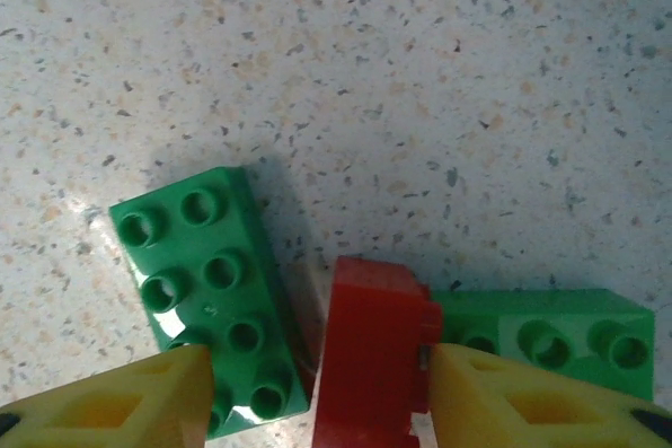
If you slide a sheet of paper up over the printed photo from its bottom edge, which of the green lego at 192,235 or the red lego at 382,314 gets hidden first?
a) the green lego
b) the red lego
b
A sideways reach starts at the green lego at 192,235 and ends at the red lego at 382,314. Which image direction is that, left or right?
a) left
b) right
b
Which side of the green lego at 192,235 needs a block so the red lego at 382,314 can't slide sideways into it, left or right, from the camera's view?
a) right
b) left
a
